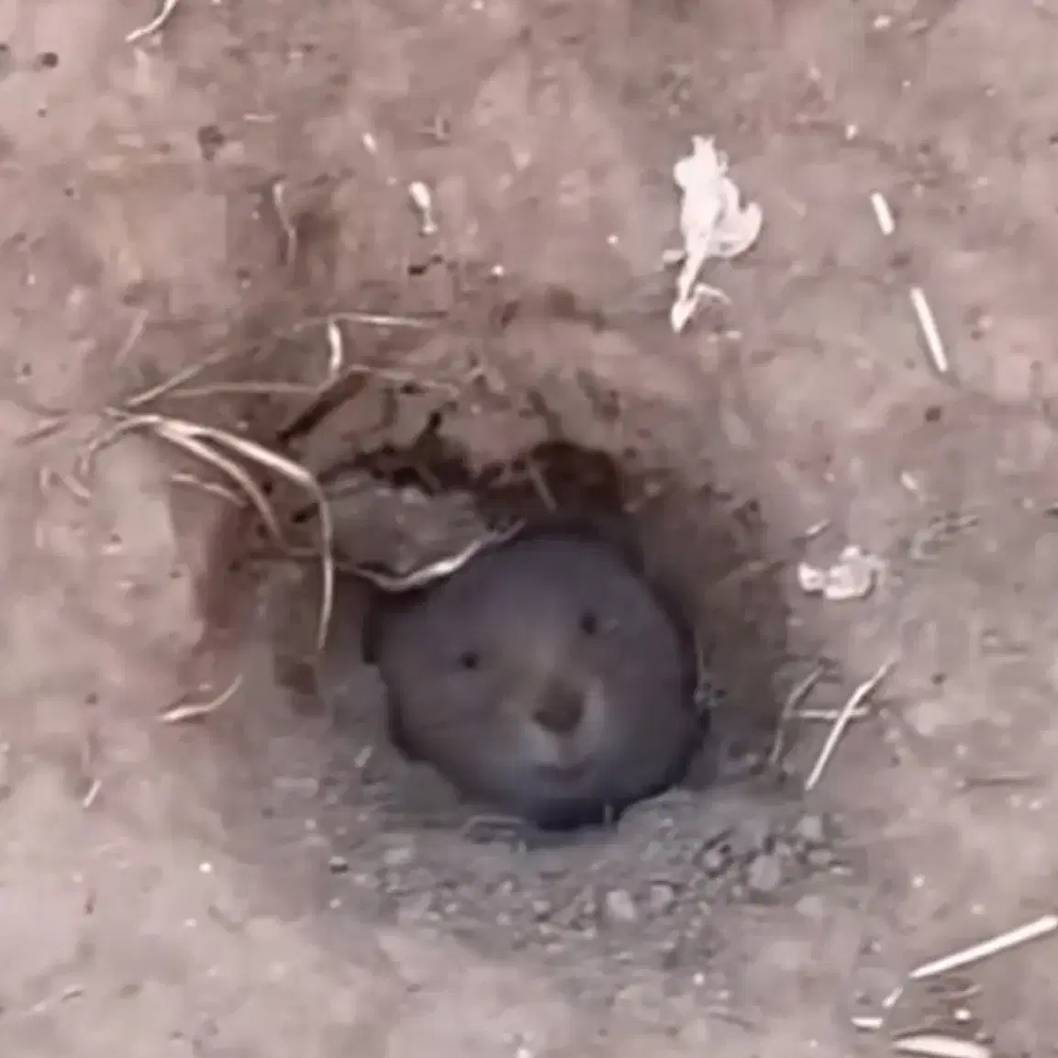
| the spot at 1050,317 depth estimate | 41 cm |
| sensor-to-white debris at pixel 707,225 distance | 41 cm |
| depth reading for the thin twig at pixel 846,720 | 42 cm |
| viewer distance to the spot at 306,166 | 41 cm |
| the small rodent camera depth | 44 cm |
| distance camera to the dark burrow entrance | 44 cm |
